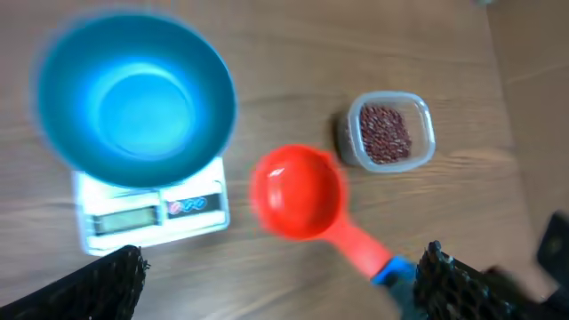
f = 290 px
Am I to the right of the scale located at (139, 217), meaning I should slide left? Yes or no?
yes
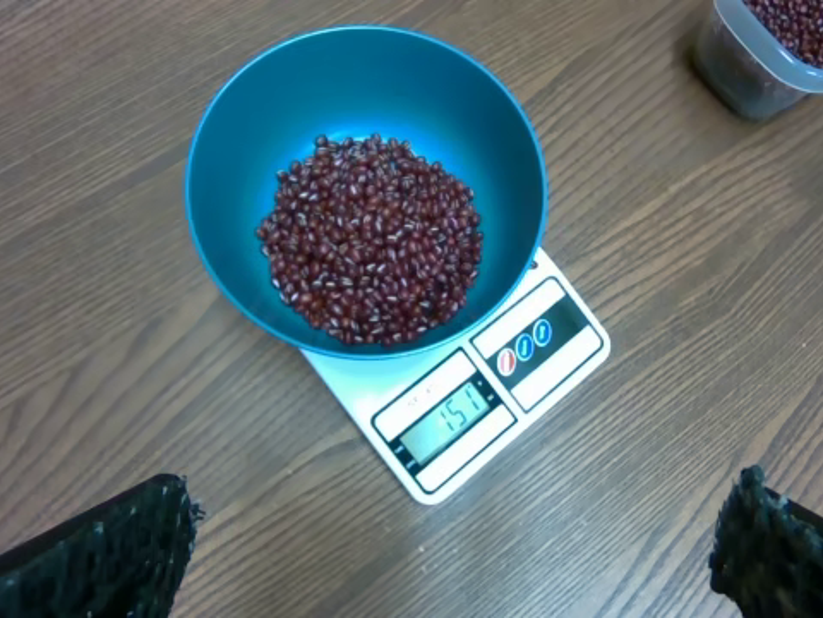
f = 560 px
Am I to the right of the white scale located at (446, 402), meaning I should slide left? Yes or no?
yes
